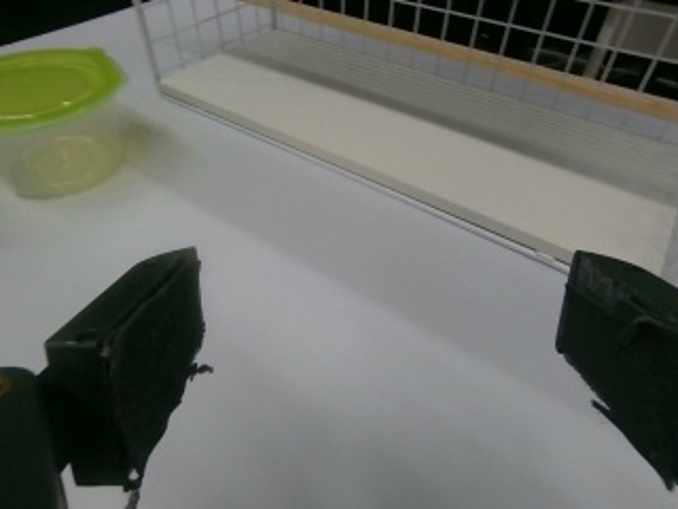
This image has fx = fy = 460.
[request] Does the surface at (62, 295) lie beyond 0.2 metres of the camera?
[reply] Yes.
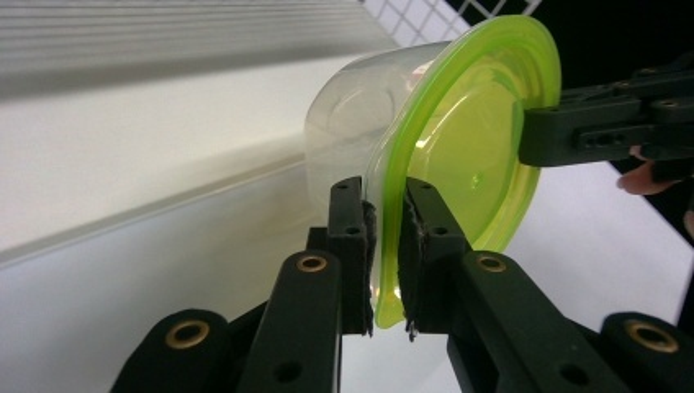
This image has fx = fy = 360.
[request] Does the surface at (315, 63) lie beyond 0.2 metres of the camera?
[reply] Yes.
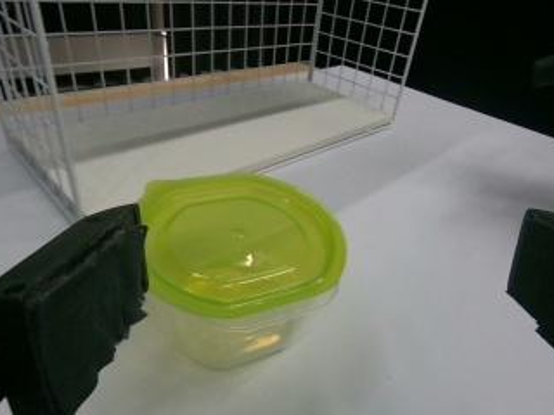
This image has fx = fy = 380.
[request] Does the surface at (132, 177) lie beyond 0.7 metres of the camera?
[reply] No.
